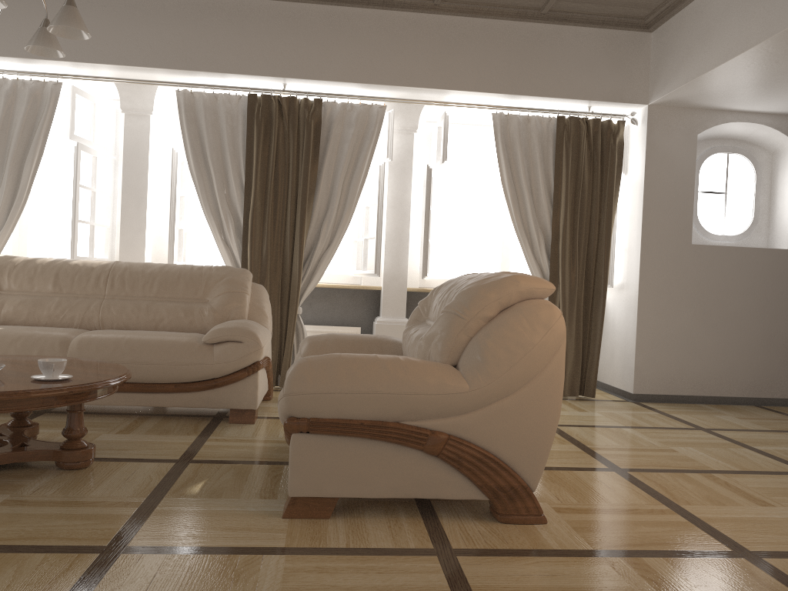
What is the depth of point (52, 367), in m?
2.654
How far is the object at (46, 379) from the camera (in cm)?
269.4
